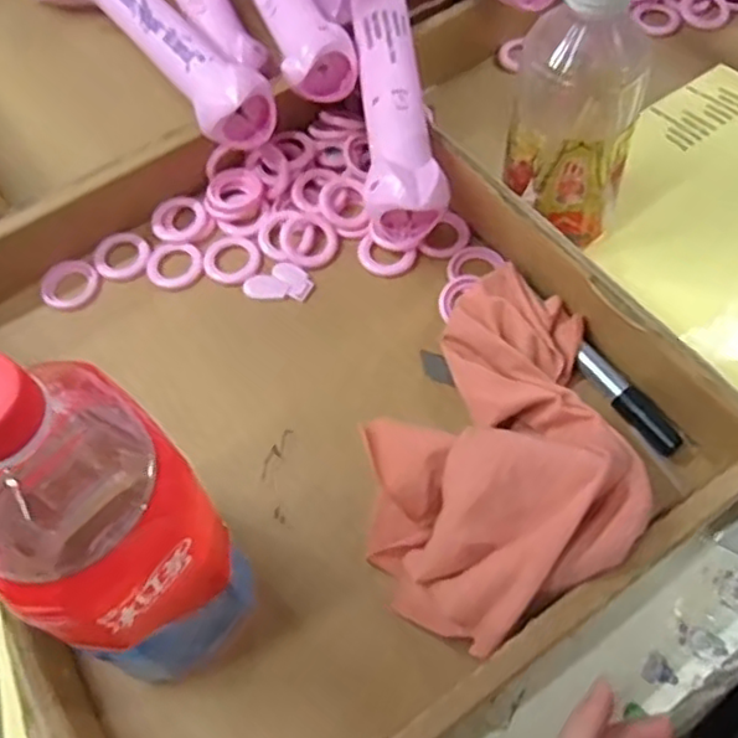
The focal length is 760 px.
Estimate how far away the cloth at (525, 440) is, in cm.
39.0
